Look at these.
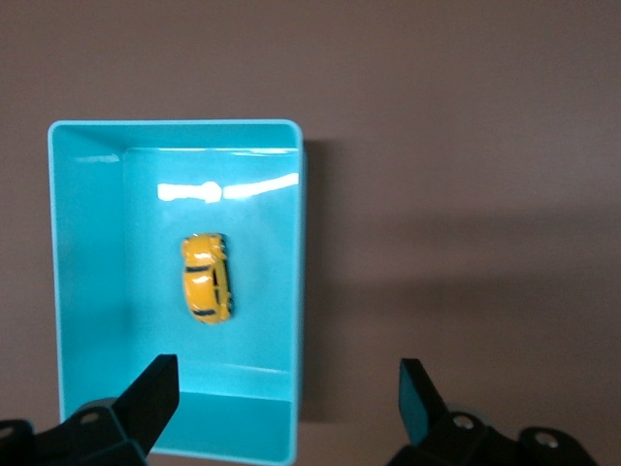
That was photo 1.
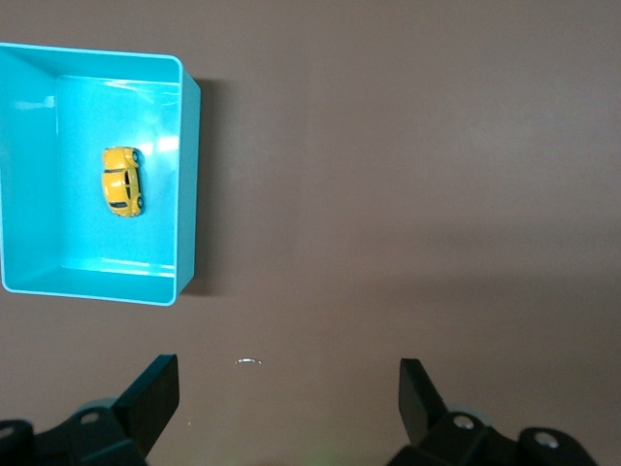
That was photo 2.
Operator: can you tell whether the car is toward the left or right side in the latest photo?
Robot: left
